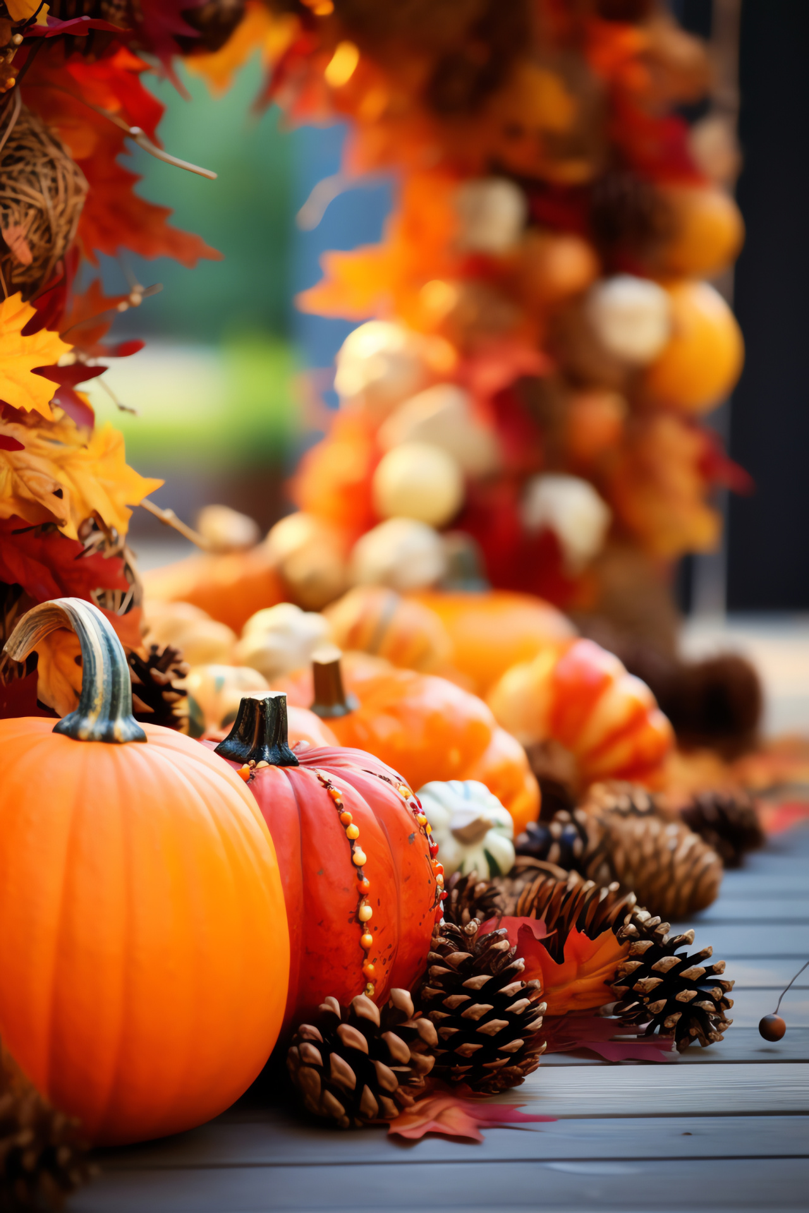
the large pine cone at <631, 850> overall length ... 11.2 centimetres
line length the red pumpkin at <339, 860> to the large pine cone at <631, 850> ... 26.0 centimetres
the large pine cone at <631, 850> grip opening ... 5.3 centimetres
